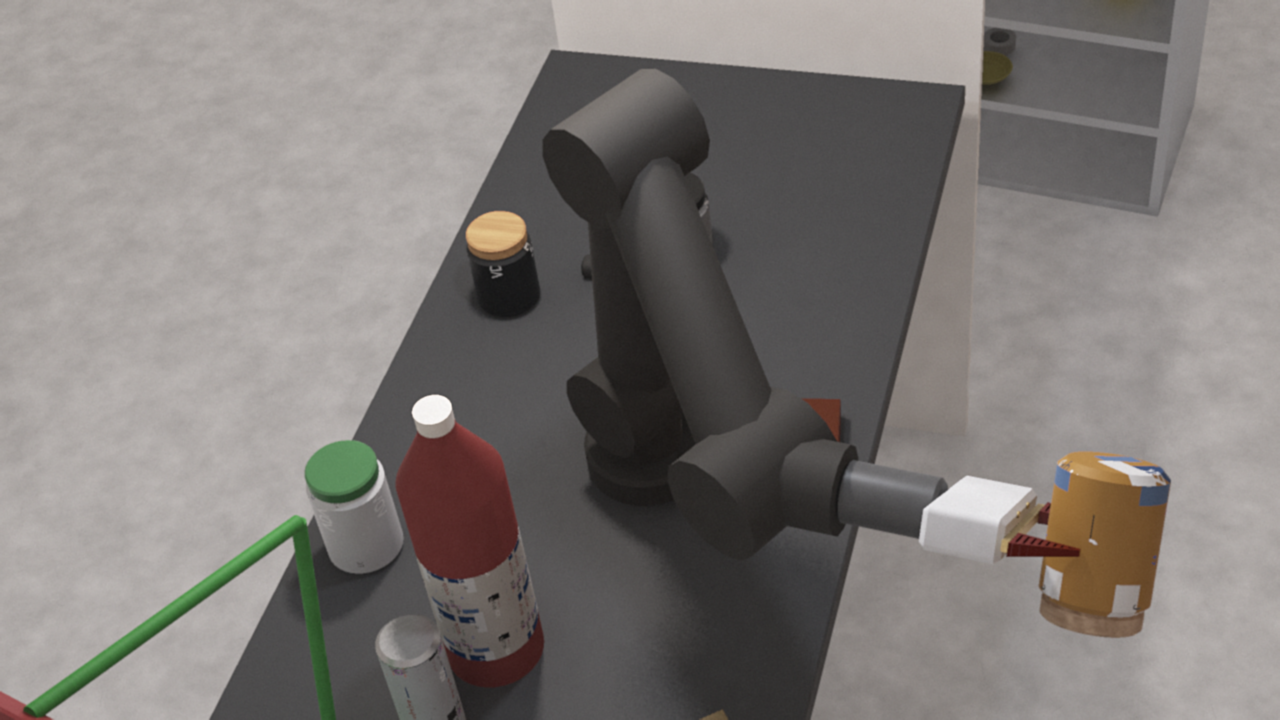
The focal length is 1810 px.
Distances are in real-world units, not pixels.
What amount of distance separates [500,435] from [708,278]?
46.9cm

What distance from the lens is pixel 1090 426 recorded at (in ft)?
8.536

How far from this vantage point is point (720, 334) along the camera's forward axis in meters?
1.370

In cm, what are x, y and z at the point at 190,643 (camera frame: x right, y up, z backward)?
(-61.8, -39.0, -249.2)

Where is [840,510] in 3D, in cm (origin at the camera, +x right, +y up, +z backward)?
(14.7, -11.0, -132.8)

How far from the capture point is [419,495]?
142.0cm

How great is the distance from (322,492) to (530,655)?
0.235 meters

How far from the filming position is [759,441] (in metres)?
1.336

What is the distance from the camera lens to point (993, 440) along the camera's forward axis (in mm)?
2602

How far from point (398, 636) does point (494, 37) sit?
6.984 feet

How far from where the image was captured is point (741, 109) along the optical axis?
2.117 metres

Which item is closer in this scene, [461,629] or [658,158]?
[658,158]

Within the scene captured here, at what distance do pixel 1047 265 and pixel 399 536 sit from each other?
147.3 cm

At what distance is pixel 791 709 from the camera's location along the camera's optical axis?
153.8 centimetres

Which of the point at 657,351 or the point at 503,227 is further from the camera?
the point at 503,227

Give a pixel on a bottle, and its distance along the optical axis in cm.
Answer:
(469,549), 144.9 cm

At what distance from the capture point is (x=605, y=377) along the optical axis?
162.7cm

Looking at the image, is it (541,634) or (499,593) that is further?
(541,634)
